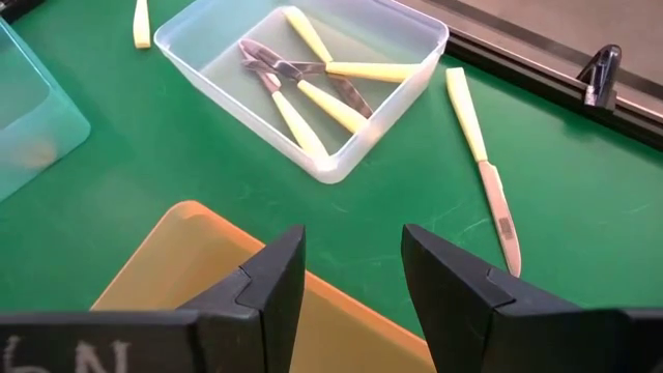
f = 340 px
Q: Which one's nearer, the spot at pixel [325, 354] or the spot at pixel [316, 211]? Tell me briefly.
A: Closer: the spot at pixel [325, 354]
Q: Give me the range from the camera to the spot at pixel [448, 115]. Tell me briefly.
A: That's 35 cm.
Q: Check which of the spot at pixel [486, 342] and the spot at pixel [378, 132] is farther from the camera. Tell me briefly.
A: The spot at pixel [378, 132].
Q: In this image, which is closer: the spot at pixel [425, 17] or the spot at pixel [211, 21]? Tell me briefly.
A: Going with the spot at pixel [425, 17].
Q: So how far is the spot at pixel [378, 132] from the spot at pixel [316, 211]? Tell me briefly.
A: Roughly 10 cm.
